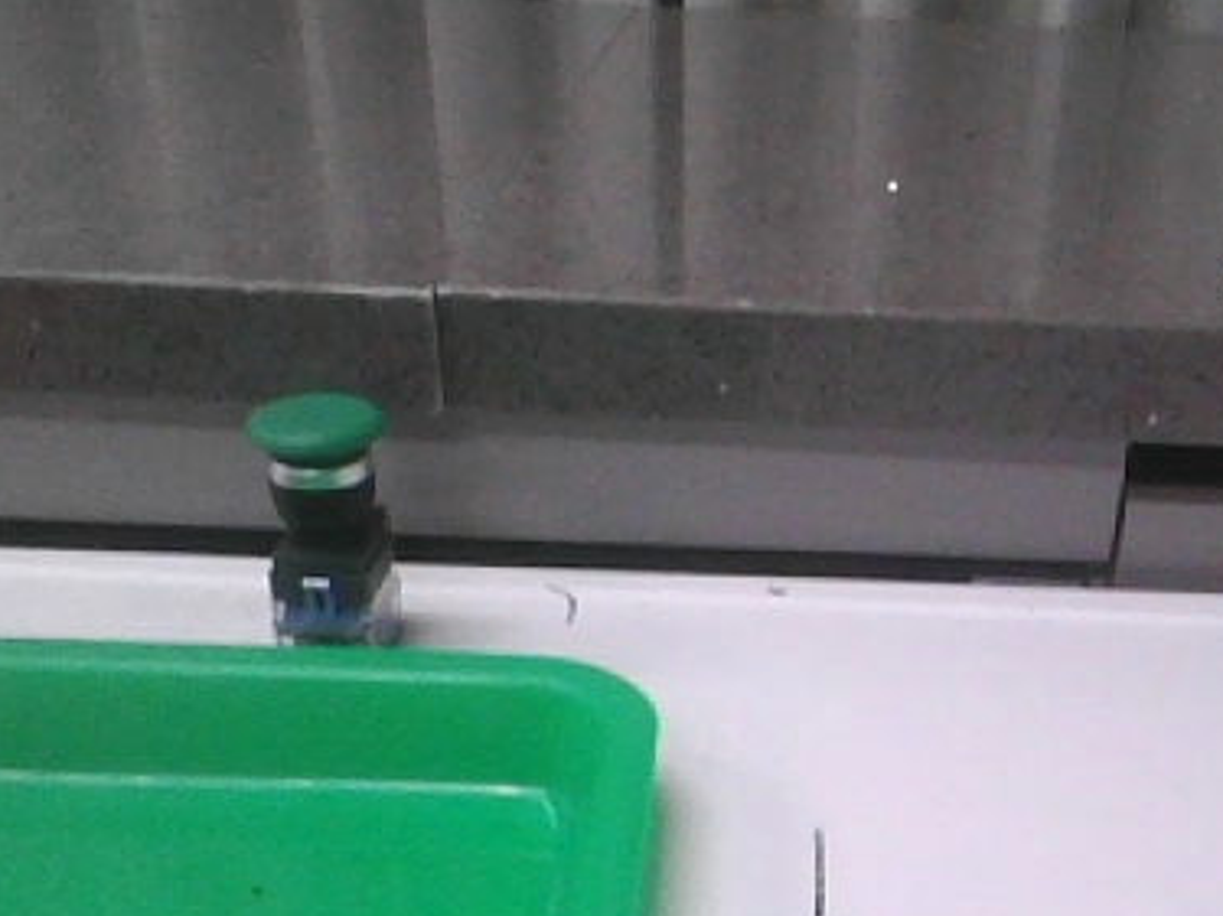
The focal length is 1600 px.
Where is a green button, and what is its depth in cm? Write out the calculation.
Pixel: (311, 428)
Opposite edges: (246, 428), (383, 428)
Size in pixels = 383 - 246 = 137 px
Actual size ≈ 3.7 cm
Distance from the camera = focal length × actual size / size in pixels = 1600 × 3.7 / 137 = 43.2 cm
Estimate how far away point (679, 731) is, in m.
0.462
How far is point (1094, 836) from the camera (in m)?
0.426
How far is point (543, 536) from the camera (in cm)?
55.2
